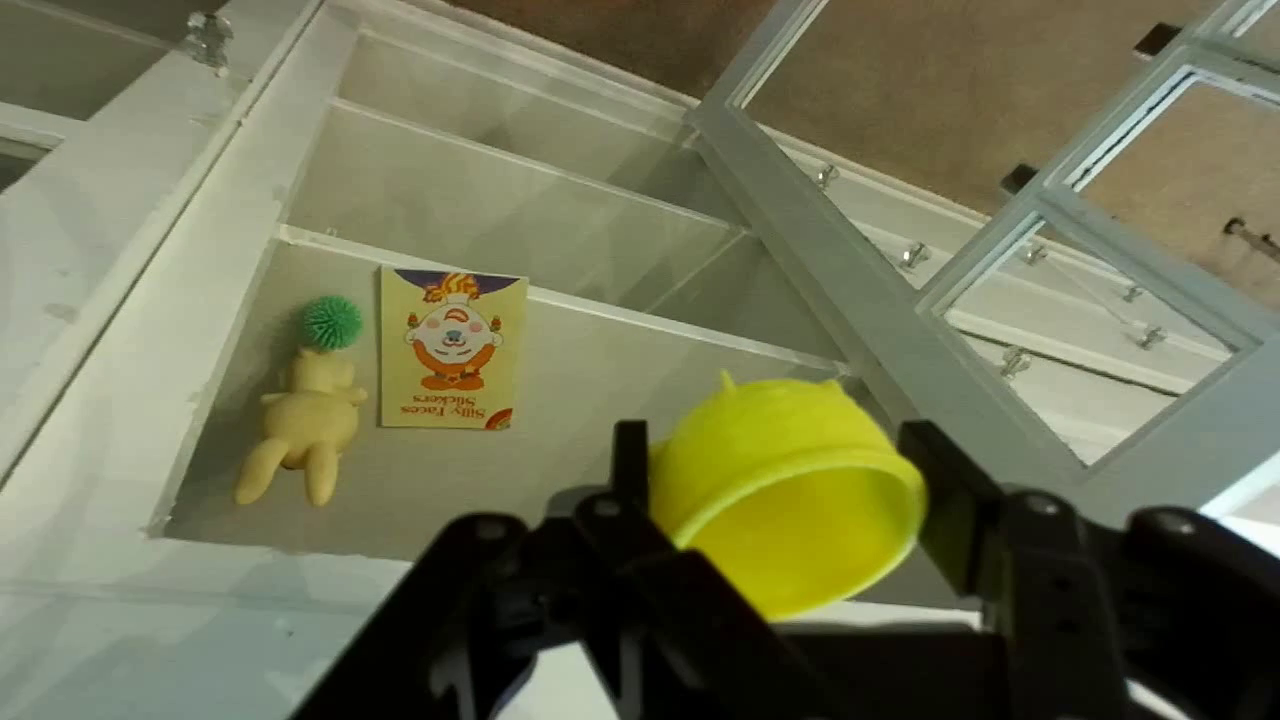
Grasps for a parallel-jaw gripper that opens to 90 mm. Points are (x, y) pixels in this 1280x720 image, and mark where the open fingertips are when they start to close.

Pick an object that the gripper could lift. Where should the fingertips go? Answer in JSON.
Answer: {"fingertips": [[215, 472], [358, 460]]}

